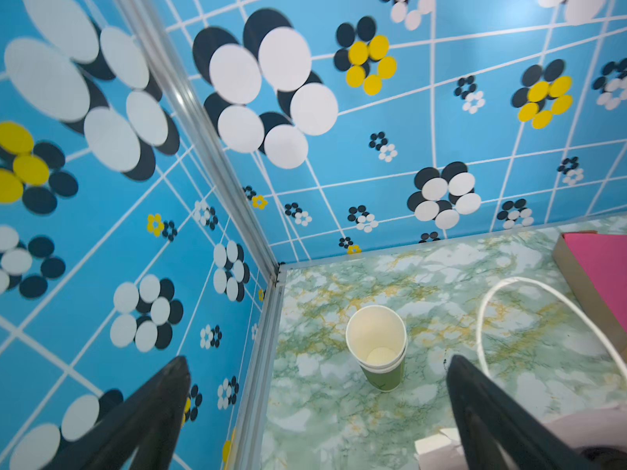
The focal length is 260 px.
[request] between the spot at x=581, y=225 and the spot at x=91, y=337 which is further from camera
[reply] spot at x=581, y=225
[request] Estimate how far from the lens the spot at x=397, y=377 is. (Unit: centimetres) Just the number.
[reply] 42.5
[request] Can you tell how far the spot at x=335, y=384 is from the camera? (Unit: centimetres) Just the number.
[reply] 48.7
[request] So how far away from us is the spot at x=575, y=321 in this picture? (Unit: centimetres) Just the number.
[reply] 45.6
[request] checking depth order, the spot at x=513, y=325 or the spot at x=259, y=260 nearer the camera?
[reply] spot at x=513, y=325
